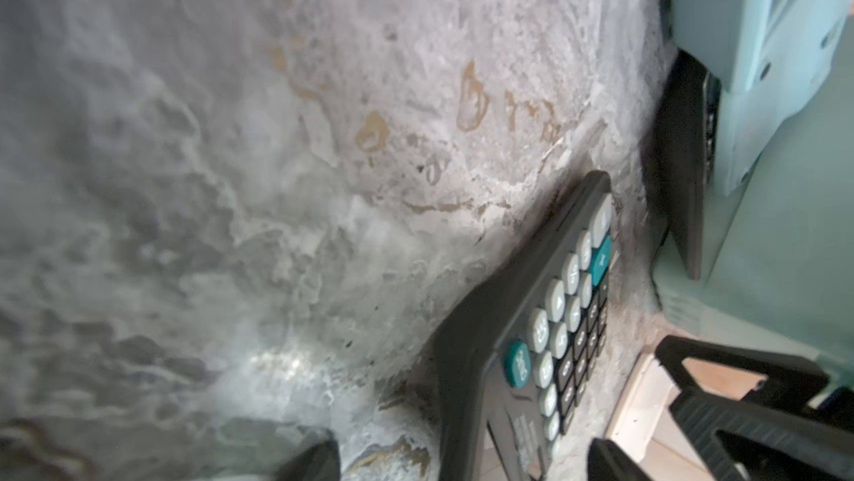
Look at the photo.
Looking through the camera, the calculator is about 10.5 cm away.
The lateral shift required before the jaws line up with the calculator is 1.8 cm to the right.
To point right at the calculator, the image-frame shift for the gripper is up.
